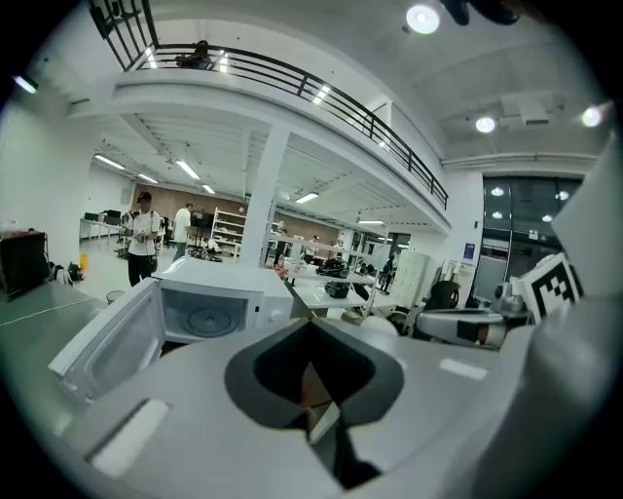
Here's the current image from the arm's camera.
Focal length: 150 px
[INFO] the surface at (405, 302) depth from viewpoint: 402cm
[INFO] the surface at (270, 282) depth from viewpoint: 53cm
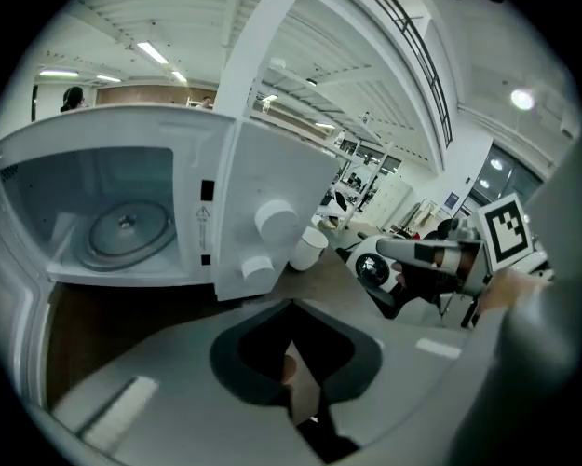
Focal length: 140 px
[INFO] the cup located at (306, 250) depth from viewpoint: 29cm
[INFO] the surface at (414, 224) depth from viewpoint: 334cm
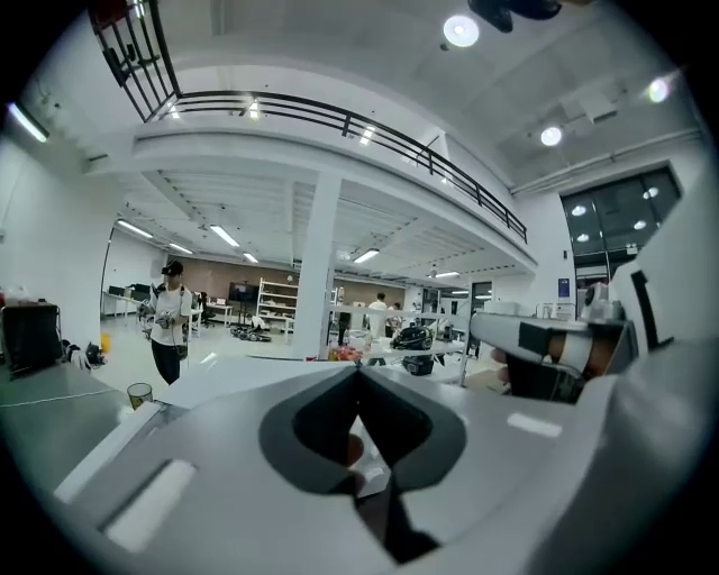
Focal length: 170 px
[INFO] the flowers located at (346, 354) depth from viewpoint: 85cm
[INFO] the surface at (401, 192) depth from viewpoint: 155cm
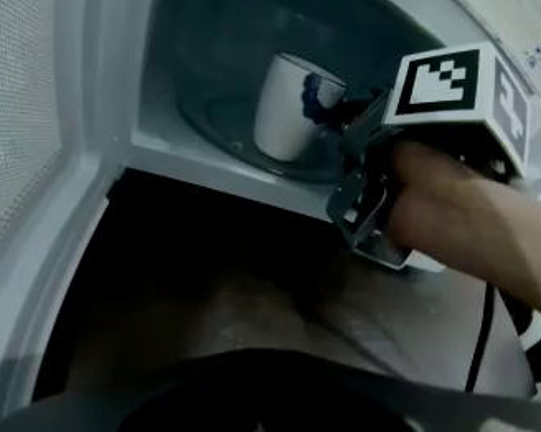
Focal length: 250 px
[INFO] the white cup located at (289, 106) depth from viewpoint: 22cm
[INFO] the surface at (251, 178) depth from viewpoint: 23cm
